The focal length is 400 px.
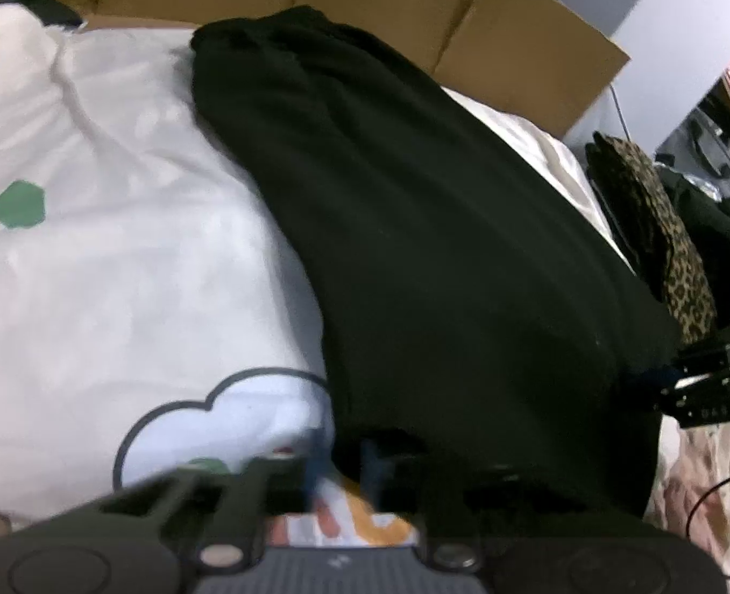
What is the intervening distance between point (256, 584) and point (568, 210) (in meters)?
0.347

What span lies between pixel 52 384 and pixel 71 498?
0.044 metres

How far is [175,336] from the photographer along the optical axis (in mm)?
148

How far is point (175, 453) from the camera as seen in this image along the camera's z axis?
0.404ft

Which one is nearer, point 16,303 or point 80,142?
point 16,303

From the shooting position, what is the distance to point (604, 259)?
0.976ft

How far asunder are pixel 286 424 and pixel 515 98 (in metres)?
0.470

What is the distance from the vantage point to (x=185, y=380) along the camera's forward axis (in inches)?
5.49

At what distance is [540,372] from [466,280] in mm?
67

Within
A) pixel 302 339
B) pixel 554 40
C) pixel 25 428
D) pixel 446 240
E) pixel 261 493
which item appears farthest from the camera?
pixel 554 40

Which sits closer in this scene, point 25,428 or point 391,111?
point 25,428

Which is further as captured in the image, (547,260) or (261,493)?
(547,260)

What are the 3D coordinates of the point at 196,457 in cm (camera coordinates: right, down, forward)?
(-6.0, 5.6, 12.6)

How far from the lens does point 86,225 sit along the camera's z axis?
159mm

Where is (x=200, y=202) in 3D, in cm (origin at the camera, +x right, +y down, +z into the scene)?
(-8.4, -5.1, 19.4)

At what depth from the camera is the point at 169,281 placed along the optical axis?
16.1 cm

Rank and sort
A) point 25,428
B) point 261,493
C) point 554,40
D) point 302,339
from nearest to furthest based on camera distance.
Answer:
1. point 261,493
2. point 25,428
3. point 302,339
4. point 554,40

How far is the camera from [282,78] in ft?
0.769

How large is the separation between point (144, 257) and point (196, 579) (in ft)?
0.497

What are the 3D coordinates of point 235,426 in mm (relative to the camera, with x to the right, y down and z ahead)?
(-48, 47, 138)

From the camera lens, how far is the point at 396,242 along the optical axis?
20.7 centimetres

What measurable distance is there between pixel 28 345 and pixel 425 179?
224mm

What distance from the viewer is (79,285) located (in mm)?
141
